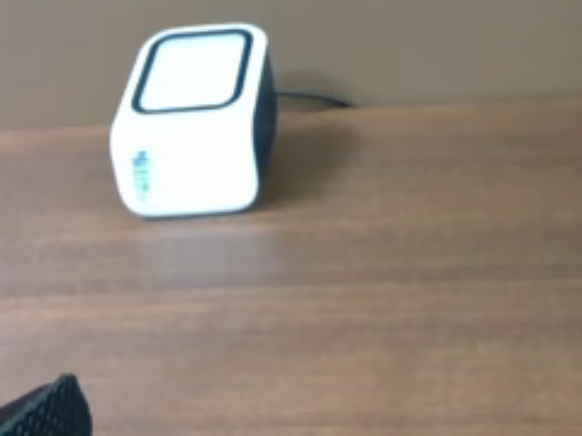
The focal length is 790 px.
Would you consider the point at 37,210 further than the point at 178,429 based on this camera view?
Yes

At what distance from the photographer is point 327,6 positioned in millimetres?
606

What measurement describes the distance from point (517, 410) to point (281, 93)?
379 millimetres

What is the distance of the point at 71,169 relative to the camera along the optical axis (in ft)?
2.072

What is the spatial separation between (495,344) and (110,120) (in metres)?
0.428

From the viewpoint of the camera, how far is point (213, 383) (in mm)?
396

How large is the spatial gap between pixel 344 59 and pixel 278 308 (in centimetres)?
26.1

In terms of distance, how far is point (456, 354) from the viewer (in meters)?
0.375

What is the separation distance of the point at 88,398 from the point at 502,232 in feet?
0.759

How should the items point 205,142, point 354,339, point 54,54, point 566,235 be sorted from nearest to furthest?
1. point 354,339
2. point 566,235
3. point 205,142
4. point 54,54

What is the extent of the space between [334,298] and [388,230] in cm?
6.8

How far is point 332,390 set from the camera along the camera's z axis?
0.373 m

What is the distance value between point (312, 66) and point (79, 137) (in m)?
0.195

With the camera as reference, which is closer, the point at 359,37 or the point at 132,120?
the point at 132,120

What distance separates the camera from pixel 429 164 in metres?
0.543

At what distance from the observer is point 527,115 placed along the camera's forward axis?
582mm

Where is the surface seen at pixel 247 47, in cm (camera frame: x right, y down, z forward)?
(-2.8, -11.8, 55.6)

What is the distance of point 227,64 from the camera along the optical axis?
547 millimetres

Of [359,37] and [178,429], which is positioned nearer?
[178,429]

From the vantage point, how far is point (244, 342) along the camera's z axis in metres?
0.417

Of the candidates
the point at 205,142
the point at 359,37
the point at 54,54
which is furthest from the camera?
the point at 54,54

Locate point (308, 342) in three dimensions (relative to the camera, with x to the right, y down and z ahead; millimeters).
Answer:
(11, 61, 407)

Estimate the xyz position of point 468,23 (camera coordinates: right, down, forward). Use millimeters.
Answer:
(136, -150, 589)
